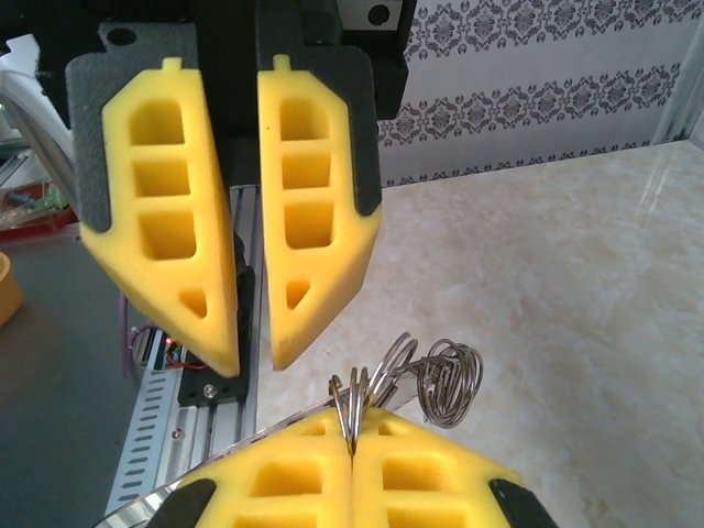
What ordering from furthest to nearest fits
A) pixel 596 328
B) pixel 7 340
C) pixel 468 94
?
pixel 468 94 > pixel 7 340 > pixel 596 328

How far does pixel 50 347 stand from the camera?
52.3 cm

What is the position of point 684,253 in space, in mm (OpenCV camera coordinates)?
(408, -19, 525)

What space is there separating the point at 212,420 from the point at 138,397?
94 millimetres

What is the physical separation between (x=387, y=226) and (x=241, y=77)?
1.698ft

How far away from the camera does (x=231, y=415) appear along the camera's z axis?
43.1 centimetres

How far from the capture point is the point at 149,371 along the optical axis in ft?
1.57

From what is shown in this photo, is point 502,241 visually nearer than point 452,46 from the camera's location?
Yes

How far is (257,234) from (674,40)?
0.71 m

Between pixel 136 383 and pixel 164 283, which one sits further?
pixel 136 383

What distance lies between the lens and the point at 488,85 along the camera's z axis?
68.1cm

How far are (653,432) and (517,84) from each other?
538 millimetres

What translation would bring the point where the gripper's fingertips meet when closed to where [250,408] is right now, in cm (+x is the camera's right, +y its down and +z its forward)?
(-10.3, 10.5, 34.0)

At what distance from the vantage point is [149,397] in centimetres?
45.5

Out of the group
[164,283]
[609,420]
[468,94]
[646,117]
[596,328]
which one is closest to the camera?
[164,283]

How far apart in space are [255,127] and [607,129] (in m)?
0.82

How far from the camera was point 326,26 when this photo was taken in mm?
100

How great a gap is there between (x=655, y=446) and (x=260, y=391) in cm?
36.4

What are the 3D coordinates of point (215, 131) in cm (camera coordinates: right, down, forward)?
(-4.2, -4.2, 13.2)

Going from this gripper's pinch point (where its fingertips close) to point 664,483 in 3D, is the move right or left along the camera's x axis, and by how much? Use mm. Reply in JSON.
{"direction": "right", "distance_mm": 250}

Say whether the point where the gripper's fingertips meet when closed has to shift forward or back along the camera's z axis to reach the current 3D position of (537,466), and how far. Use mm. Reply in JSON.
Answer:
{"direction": "forward", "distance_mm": 270}

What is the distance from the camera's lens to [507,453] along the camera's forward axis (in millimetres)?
374

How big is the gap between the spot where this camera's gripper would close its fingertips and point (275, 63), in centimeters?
8.2

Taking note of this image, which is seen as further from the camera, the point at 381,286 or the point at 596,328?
the point at 381,286

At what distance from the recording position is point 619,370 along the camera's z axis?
0.42 metres

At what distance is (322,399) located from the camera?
1.418ft

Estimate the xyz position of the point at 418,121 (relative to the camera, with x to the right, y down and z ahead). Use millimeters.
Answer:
(108, -241, 707)
